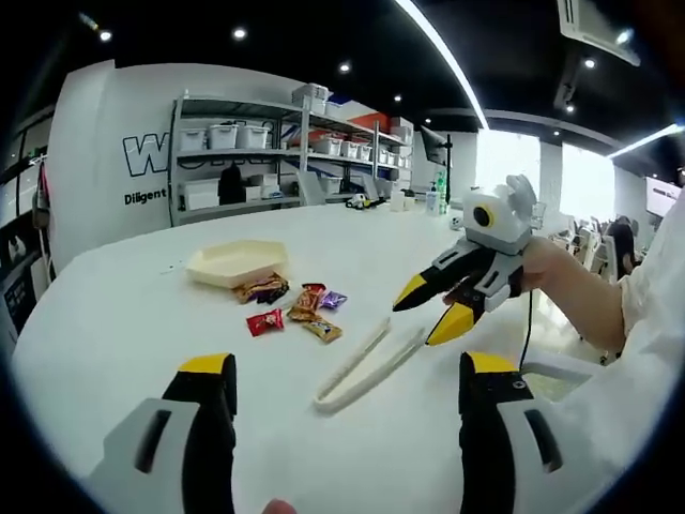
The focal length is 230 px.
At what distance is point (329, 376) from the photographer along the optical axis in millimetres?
184

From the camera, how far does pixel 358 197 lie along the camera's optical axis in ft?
4.203

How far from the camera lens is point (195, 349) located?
0.189 metres

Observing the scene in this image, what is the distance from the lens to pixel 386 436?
4.90 inches

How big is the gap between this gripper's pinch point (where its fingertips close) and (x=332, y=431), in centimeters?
7.8

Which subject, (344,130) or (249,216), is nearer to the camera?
(249,216)

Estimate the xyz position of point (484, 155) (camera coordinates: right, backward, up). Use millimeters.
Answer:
(3208, -4197, 2354)

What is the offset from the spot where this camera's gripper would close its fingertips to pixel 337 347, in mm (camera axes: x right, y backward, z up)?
(-7, -100, -45)

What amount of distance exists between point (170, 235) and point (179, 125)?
1463mm

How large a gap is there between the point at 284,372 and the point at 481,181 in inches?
218.96

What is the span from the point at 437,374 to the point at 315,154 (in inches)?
109.05

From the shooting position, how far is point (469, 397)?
0.070 meters

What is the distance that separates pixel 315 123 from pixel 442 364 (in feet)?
10.694

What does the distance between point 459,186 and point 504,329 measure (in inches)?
213.05

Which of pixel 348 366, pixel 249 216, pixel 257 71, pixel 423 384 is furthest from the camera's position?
pixel 257 71

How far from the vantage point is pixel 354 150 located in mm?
3046

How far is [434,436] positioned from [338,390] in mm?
90

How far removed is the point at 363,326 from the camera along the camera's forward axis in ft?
0.859

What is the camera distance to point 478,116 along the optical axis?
10.801 ft

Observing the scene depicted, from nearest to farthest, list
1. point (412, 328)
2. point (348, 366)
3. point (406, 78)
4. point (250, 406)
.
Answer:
point (250, 406), point (348, 366), point (412, 328), point (406, 78)

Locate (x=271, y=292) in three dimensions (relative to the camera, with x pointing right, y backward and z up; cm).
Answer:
(-10.6, -30.2, -5.1)

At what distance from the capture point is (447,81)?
2691mm

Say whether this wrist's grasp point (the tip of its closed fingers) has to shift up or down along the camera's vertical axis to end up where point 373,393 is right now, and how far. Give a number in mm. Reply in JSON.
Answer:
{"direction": "down", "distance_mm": 66}

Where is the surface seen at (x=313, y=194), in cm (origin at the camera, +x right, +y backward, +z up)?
(-28.5, -182.9, 51.9)

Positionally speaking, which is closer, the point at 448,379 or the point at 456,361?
the point at 448,379

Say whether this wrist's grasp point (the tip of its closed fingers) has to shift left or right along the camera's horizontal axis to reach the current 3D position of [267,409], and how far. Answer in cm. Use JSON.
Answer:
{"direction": "left", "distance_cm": 6.1}
